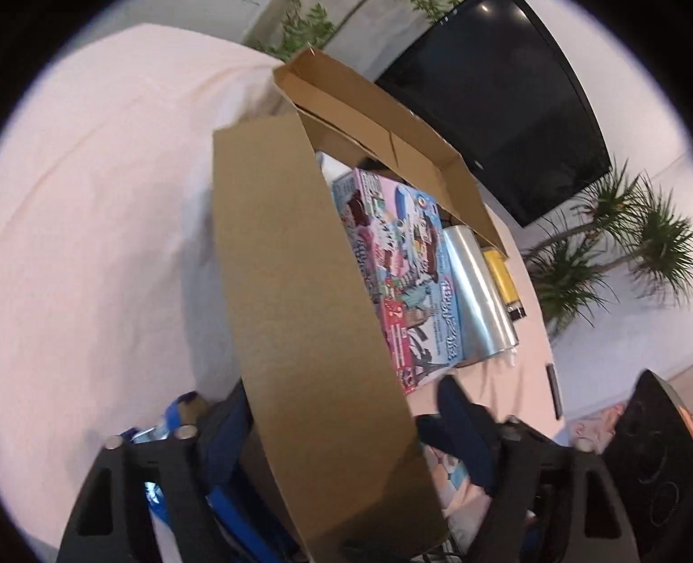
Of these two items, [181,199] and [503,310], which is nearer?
[181,199]

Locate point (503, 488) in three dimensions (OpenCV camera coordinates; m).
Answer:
(0.042, 0.054, 0.048)

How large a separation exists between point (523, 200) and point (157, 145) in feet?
4.706

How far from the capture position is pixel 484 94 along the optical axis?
76.8 cm

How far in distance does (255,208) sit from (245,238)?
0.058 ft

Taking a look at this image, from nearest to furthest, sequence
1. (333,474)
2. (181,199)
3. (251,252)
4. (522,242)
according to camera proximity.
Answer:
1. (333,474)
2. (251,252)
3. (181,199)
4. (522,242)

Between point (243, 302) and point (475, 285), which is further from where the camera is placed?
point (475, 285)

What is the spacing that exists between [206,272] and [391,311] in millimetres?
144

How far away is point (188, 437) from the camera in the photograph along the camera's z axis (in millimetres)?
63

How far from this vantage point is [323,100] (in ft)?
1.527

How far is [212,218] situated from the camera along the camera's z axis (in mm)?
213

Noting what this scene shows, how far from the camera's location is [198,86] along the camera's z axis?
283 mm

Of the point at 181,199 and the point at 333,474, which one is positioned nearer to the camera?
the point at 333,474

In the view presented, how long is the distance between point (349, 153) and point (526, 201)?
1261mm

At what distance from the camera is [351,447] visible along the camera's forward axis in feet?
0.306

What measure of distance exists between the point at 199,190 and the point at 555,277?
1.615 metres

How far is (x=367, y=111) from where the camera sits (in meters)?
0.542

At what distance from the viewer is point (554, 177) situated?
976 mm

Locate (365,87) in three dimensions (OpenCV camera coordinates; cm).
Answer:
(4.1, -42.8, 49.2)

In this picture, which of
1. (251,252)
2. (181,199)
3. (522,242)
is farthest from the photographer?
(522,242)

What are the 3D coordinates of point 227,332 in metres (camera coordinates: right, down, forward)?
(-0.085, 0.035, 0.179)

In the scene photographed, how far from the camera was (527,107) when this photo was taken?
75.6 cm

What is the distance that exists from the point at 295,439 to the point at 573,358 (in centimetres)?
205.2
